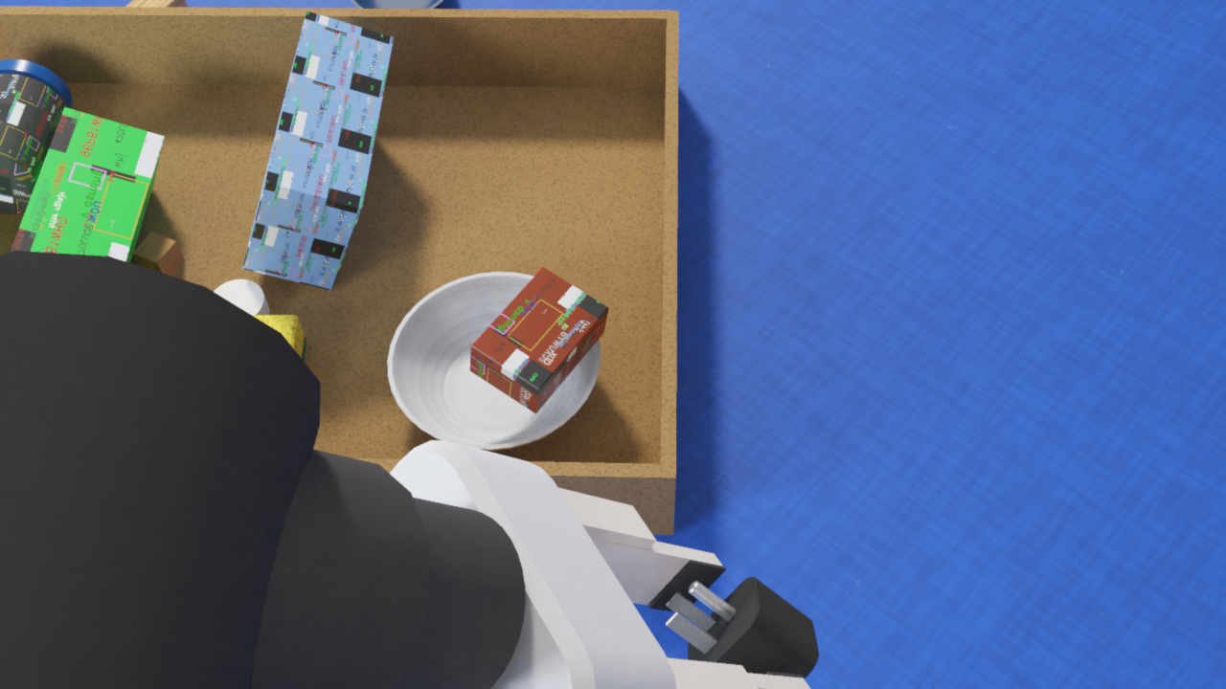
Hey, which is nearer the camera, the surface at (412, 299) or the charger at pixel (746, 630)?
The charger at pixel (746, 630).
Please give distance of the block at pixel (159, 254) from the surface at (281, 275). In mm, please. Roughly is fine.
90 mm.
How far does the block at pixel (159, 254) lie from the point of view of this shot? In mm, please. Roughly is fine.
919 mm.
How far apart are the box at pixel (320, 153) and the charger at pixel (746, 630) in real space, point to point? In mm, please. Roughly is fine.
542 mm.
